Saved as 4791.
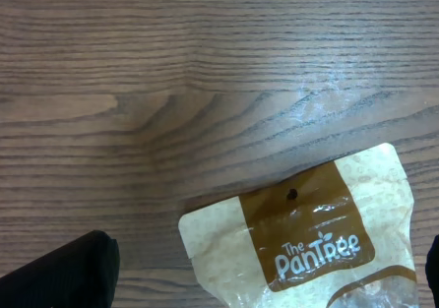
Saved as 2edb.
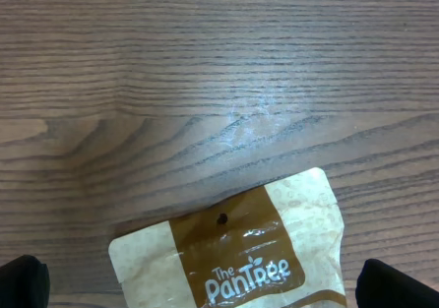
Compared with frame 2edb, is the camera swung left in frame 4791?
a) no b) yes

b

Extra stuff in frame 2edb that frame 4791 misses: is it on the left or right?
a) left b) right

b

